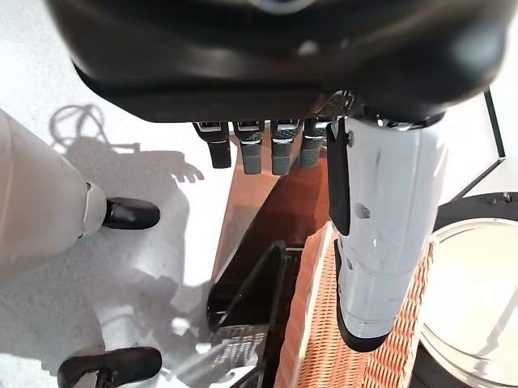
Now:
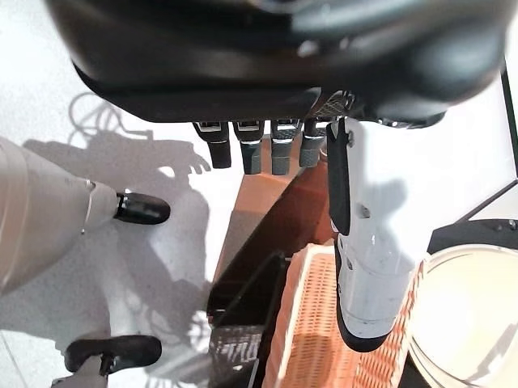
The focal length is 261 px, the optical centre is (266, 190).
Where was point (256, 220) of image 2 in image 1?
[250, 217]
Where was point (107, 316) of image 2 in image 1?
[100, 330]
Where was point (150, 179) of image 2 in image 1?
[136, 181]
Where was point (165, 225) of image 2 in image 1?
[156, 229]
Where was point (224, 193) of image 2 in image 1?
[215, 191]
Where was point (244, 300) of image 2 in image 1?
[244, 298]
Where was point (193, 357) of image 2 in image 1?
[194, 364]
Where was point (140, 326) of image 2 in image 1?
[137, 338]
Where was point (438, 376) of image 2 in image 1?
[449, 354]
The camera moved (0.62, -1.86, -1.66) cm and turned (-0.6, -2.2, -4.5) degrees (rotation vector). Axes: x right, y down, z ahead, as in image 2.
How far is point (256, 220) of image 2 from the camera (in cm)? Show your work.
Same point in image 1: (250, 217)
Lens distortion: small
With the camera's turn undone = (250, 217) rotated by (0.6, 2.2, 4.5) degrees = (258, 213)
Shift in y = 213 − 220 = -7 px, too small to triangulate
Depth ≈ 66.9 cm
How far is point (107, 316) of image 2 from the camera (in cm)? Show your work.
Same point in image 1: (100, 330)
Lens distortion: small
With the camera's turn undone = (100, 330) rotated by (0.6, 2.2, 4.5) degrees = (105, 311)
Shift in y = 311 − 316 = -5 px, too small to triangulate
Depth ≈ 52.6 cm
